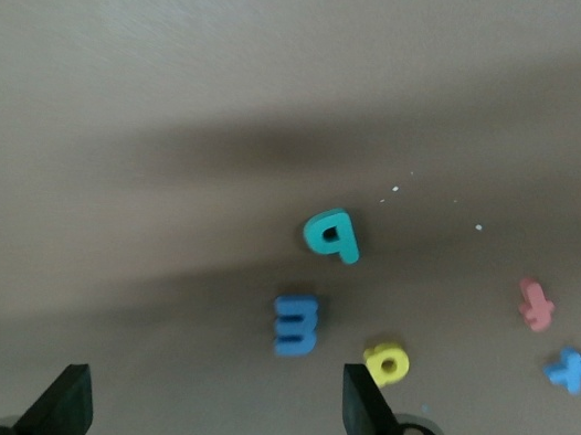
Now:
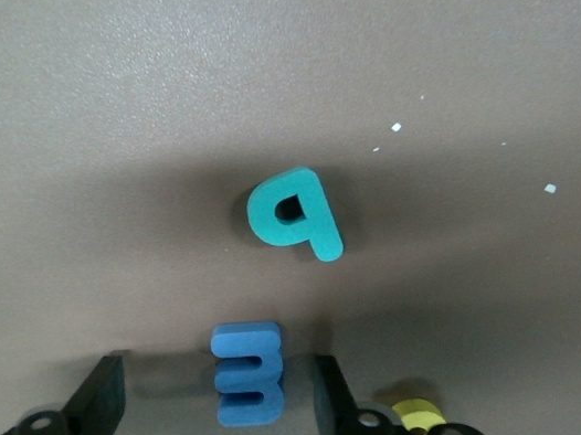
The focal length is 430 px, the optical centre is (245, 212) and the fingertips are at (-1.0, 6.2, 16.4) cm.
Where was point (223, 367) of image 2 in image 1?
[280, 320]
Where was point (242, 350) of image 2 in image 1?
[293, 312]
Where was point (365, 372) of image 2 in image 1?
[363, 325]
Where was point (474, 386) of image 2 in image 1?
[425, 335]
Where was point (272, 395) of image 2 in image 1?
[308, 338]
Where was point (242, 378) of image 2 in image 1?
[291, 328]
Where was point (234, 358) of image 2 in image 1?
[288, 316]
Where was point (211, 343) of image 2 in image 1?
[275, 306]
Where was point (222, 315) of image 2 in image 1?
[282, 289]
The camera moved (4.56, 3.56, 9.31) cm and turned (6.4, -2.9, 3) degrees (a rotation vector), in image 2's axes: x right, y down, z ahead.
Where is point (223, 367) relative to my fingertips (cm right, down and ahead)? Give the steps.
Match in image 1: (280, 320)
Lens distortion: small
With the camera's turn undone = (280, 320) rotated by (-6.4, 2.9, -3) degrees = (311, 371)
Shift in x = 311 - 223 = 88 px
Pixels from centre = 311 - 245 = 66 px
Depth = (focal length · move right - pixels from centre · move ahead) / shift = (430 · 4.56 - 66 · 9.31) / 88 = (1960.8 - 614.46) / 88 = 1346.34 / 88 = 15.3 cm
Right of the camera = (x - centre x) · depth / focal length = (223 - 245) · 15.3 / 430 = -0.8 cm
Down from the camera = (y - centre y) · depth / focal length = (367 - 212) · 15.3 / 430 = 5.5 cm
Offset = (right, down, depth) - fingertips = (-0.8, 5.5, 15.3) - (-1.0, 6.2, 16.4) = (0.2, -0.7, -1.1) cm
Is that point where the fingertips would close? yes
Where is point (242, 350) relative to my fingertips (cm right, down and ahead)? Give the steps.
Match in image 1: (293, 312)
Lens distortion: small
With the camera's turn undone = (293, 312) rotated by (-6.4, 2.9, -3) degrees = (324, 362)
Shift in x = 324 - 242 = 82 px
Pixels from centre = 324 - 245 = 79 px
Depth = (focal length · move right - pixels from centre · move ahead) / shift = (430 · 4.56 - 79 · 9.31) / 82 = (1960.8 - 735.49) / 82 = 1225.31 / 82 = 14.9 cm
Right of the camera = (x - centre x) · depth / focal length = (242 - 245) · 14.9 / 430 = -0.1 cm
Down from the camera = (y - centre y) · depth / focal length = (350 - 212) · 14.9 / 430 = 4.8 cm
Offset = (right, down, depth) - fingertips = (-0.1, 4.8, 14.9) - (-1.0, 6.2, 16.4) = (0.9, -1.4, -1.5) cm
Is that point where the fingertips would close? maybe
